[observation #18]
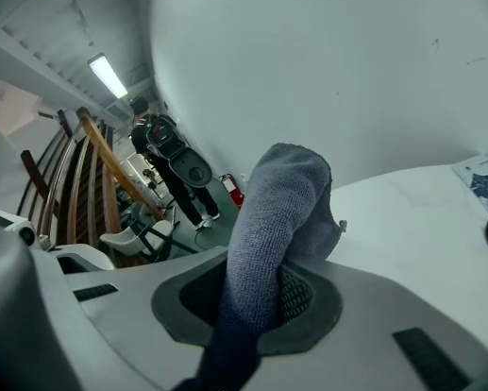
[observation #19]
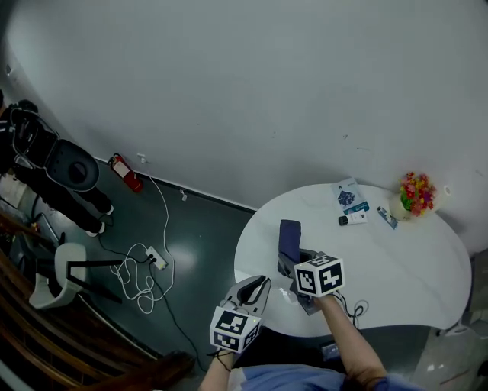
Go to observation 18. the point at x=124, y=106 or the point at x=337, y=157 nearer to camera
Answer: point at x=337, y=157
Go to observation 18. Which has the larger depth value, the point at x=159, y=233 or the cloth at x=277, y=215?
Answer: point at x=159, y=233
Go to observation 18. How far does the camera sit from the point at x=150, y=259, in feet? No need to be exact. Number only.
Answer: 5
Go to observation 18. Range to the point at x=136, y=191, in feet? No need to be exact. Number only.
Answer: 6
